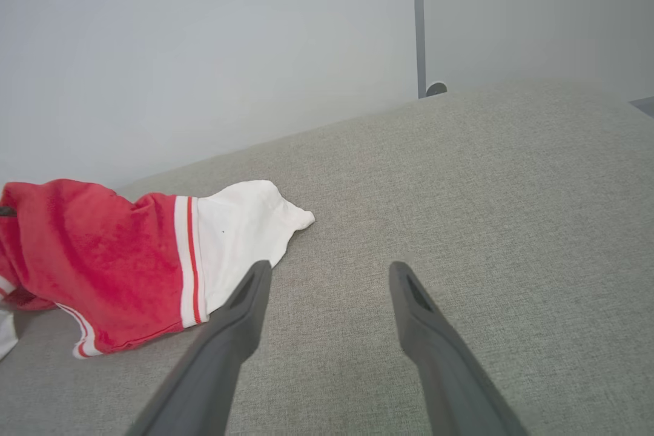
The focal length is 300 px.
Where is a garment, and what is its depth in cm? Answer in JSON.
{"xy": [109, 255], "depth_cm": 23.5}
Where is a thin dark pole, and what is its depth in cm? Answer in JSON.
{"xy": [419, 48], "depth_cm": 54.6}
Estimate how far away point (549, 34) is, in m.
0.586
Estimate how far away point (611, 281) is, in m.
0.182
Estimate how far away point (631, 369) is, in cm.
15.2
